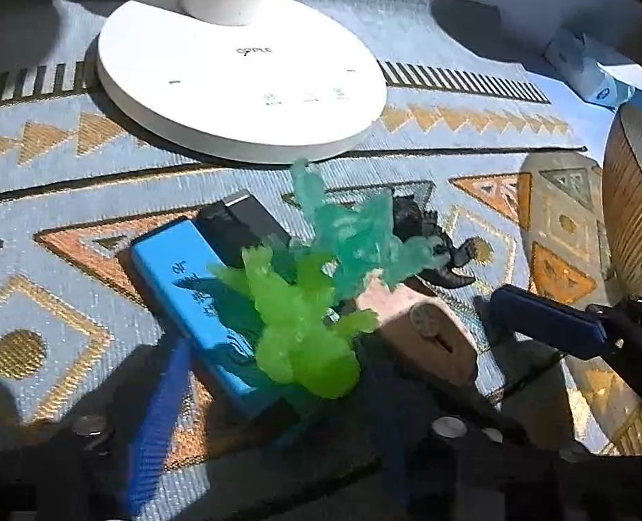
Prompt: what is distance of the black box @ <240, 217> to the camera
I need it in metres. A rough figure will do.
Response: Approximately 0.15 metres.

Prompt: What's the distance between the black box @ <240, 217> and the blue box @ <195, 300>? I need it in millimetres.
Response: Roughly 37 millimetres.

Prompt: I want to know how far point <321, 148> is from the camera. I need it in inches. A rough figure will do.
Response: Roughly 7 inches from the viewpoint.

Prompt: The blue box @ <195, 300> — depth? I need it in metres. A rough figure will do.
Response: Depth: 0.13 metres.

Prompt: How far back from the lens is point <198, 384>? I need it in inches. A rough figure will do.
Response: I'd estimate 5 inches.

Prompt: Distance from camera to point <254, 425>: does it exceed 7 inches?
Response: no

